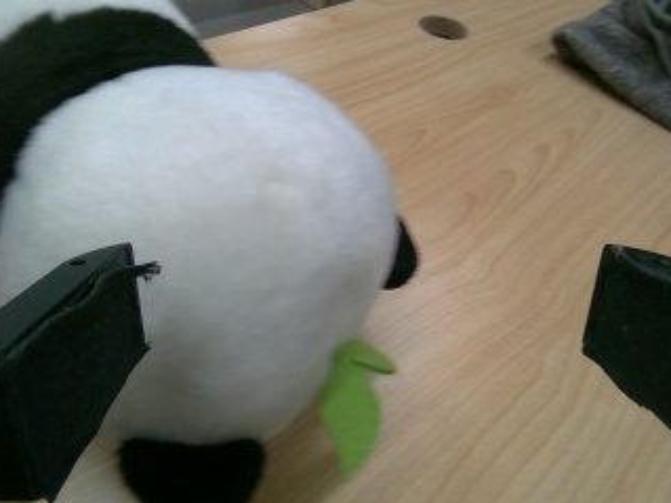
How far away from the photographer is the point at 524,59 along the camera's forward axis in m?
0.430

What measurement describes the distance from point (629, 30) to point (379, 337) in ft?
1.177

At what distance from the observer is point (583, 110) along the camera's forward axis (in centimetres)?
38.7

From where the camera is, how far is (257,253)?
0.408 feet

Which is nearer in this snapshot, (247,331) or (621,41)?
(247,331)

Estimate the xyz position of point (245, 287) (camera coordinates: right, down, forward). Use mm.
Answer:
(-25, 10, 124)

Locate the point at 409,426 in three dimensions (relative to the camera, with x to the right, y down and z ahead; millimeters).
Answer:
(31, 73, 192)

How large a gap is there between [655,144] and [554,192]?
13.1 cm

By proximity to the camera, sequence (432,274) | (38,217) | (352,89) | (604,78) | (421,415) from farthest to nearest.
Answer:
1. (604,78)
2. (352,89)
3. (432,274)
4. (421,415)
5. (38,217)

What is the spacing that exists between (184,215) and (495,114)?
30.9cm

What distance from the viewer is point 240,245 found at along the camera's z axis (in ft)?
0.403

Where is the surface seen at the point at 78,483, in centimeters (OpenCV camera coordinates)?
(-9.2, 8.3, 15.8)

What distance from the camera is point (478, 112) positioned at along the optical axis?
0.360 m

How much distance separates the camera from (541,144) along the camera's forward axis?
13.60 inches

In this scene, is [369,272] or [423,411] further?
[423,411]

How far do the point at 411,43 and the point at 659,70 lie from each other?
0.205 m

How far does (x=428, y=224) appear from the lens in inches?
10.65

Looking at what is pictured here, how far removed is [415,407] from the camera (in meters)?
0.198

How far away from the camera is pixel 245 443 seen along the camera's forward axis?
0.143 m

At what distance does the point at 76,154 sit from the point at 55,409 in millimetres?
83

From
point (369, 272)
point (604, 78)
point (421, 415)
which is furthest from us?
point (604, 78)
